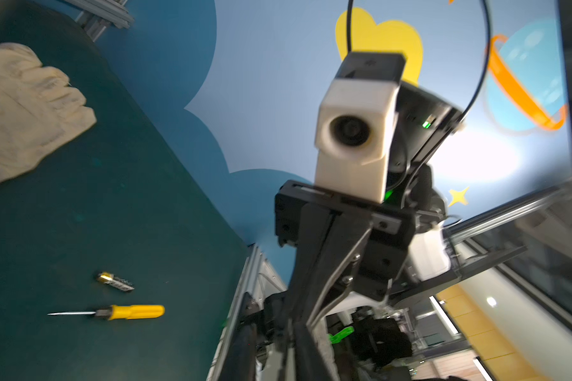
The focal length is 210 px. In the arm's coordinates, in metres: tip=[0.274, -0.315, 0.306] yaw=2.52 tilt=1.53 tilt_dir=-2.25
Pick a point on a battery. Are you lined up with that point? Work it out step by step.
Battery: at (115, 281)
Going straight down, the gripper lands: below the image
Gap right in the image ~ -0.001 m
Gap up in the image ~ 0.159 m
Image right, in the arm's axes = (cos(yaw), sin(yaw)) = (cos(2.52), sin(2.52)) = (-0.813, 0.582)
Image up, in the arm's axes = (-sin(yaw), cos(yaw)) = (-0.582, -0.813)
Move = gap right * image right + gap up * image up = -0.001 * (-0.813, 0.582) + 0.159 * (-0.582, -0.813) = (-0.092, -0.130) m
Target = tip + move = (0.274, -0.315) + (-0.092, -0.130) = (0.182, -0.445) m
Distance to move = sqrt((-0.092)**2 + (-0.130)**2) = 0.159 m
Lined up (within 0.02 m)? 0.159 >= 0.02, so no
